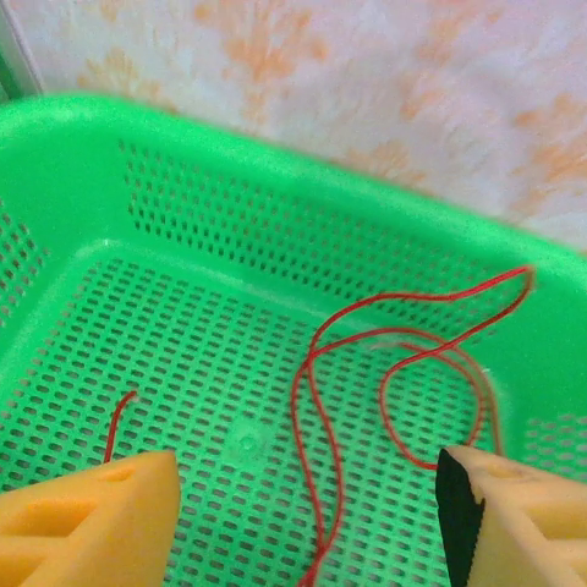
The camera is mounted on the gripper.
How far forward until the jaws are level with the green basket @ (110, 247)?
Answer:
0.229 meters
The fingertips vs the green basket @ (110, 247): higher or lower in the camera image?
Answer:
lower
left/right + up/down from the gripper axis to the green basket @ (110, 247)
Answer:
left: 0.128 meters, down: 0.038 meters
